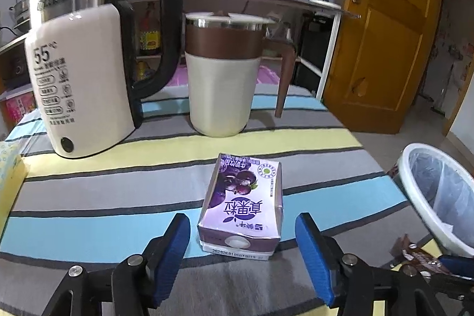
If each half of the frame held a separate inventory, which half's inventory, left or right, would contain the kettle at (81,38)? left
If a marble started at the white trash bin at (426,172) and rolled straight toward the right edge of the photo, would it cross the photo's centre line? no
